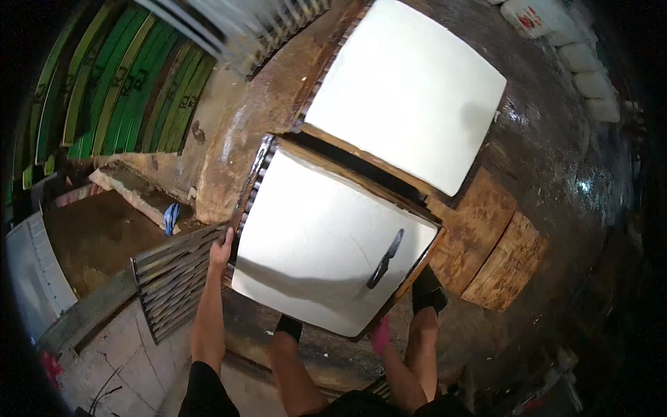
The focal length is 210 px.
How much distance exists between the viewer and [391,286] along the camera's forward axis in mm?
596

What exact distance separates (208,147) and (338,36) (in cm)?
68.6

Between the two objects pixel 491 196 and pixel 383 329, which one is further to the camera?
pixel 491 196

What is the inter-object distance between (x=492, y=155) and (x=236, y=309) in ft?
5.287

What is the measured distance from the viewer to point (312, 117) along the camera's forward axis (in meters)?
0.518

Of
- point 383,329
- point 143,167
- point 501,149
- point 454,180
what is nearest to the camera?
point 454,180

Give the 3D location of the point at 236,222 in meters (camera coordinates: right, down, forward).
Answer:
(-0.277, 0.033, 0.572)

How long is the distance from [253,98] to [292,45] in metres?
0.272

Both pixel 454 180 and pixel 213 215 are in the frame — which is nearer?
pixel 454 180

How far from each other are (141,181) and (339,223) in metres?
1.134

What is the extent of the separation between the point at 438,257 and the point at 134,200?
1.486 m

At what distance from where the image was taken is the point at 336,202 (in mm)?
516

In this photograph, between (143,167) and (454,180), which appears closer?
(454,180)

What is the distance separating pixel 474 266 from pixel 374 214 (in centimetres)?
80.9

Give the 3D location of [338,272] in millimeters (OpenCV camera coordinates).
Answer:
(16, 169, 573)

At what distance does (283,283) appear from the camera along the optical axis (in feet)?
1.929

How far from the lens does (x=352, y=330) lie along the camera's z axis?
2.097 ft

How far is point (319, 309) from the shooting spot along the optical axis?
24.05 inches

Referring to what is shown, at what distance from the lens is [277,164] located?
0.494m

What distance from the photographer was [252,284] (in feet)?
1.962

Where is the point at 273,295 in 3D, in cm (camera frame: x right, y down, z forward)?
(-18.2, 26.0, 60.3)

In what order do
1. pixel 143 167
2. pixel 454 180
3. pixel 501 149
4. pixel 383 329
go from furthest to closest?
pixel 143 167 → pixel 501 149 → pixel 383 329 → pixel 454 180

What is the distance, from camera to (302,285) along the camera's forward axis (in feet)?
1.933
